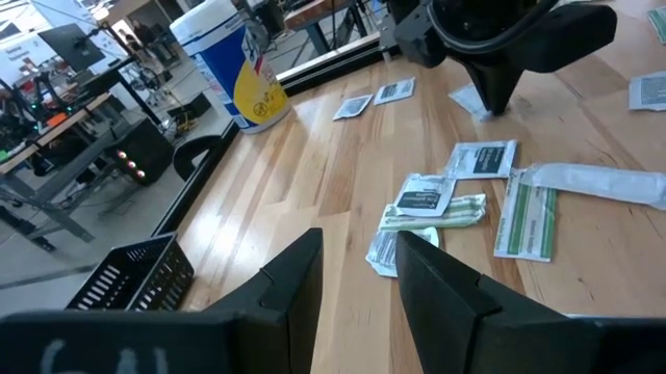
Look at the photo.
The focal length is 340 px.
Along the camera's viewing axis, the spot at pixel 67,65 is 3.63 metres out.
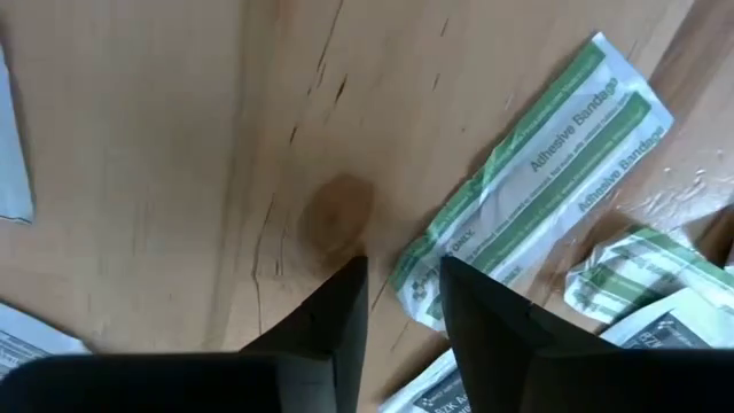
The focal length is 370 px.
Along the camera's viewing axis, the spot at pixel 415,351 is 0.12 metres out.
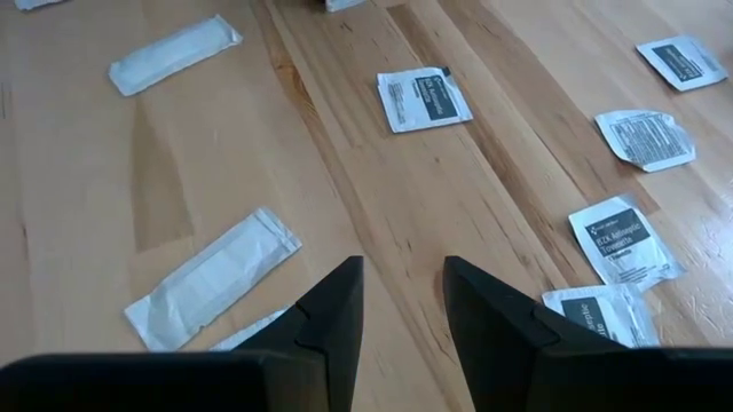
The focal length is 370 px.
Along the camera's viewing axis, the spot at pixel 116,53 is 0.25 metres out.
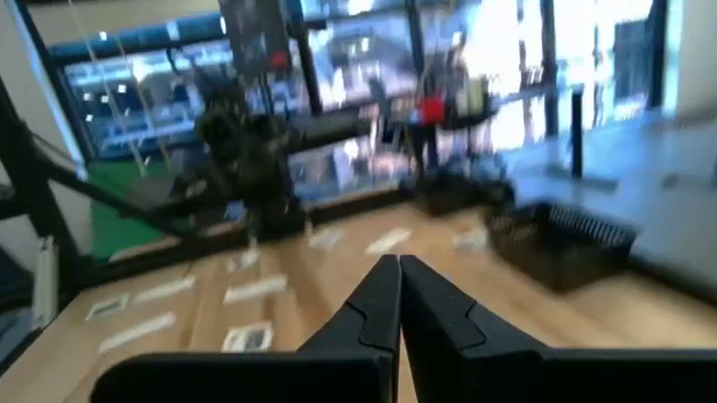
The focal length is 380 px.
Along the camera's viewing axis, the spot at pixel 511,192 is 0.67 metres out.
